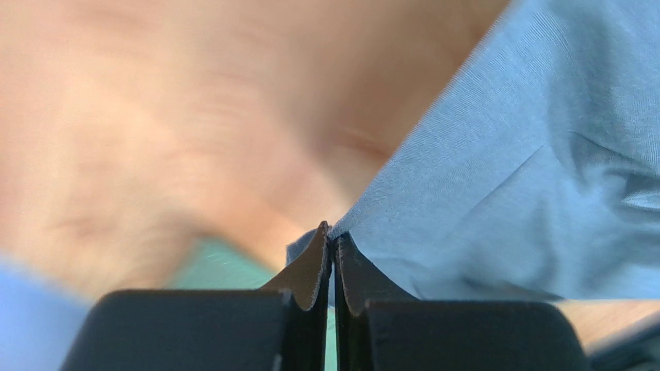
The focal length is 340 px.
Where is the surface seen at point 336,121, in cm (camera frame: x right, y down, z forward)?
(0.1, -4.9, 24.6)

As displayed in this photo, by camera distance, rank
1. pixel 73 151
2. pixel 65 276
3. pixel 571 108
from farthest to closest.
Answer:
1. pixel 65 276
2. pixel 73 151
3. pixel 571 108

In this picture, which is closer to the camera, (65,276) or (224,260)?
(224,260)

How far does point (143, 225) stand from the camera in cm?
31.5

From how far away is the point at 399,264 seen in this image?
0.28 meters

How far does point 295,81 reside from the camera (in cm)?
23.7

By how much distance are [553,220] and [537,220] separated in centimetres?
1.1

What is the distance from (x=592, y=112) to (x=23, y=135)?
1.447 ft

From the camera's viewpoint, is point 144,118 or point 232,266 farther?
point 232,266

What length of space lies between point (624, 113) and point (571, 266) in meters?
0.12

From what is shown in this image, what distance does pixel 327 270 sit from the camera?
0.308 feet

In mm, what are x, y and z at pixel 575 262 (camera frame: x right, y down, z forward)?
(192, 59, 264)

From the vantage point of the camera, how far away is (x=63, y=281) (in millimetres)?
367

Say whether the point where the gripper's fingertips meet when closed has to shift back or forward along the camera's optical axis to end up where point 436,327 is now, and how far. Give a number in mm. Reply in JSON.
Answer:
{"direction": "back", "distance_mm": 118}

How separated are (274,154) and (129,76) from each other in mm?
123

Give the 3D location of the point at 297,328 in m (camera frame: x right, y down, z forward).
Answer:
(-0.005, 0.018, 0.043)

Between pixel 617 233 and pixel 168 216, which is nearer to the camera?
pixel 617 233

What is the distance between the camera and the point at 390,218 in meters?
0.25

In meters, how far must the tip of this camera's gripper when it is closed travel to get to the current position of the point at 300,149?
0.12

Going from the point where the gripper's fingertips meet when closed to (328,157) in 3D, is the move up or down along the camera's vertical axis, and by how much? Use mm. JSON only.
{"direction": "up", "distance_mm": 43}

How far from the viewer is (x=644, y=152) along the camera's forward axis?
215 mm

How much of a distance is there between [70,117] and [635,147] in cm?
41.9

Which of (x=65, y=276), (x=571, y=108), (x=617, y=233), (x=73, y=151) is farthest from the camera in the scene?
(x=65, y=276)

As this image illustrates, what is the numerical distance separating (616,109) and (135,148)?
35.1 centimetres

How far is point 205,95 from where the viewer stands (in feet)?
0.82

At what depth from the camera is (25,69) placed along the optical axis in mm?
260

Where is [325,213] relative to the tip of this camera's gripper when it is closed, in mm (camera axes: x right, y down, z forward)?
(-7, 2, 133)
